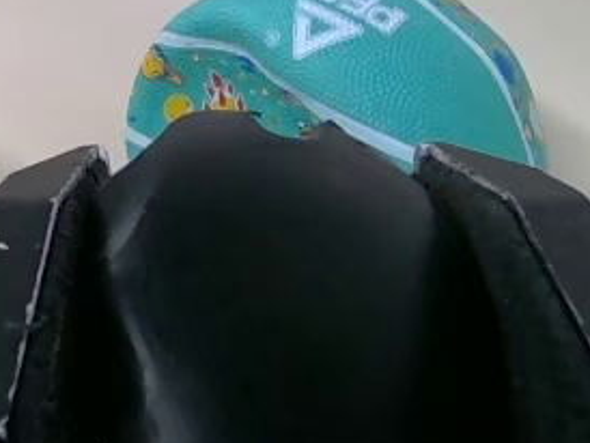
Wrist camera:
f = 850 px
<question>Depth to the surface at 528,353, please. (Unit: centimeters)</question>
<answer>approx. 7.2cm</answer>
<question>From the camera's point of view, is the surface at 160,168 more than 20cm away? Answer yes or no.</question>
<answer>no</answer>
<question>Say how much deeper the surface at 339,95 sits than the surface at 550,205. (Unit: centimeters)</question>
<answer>approx. 22.6cm</answer>
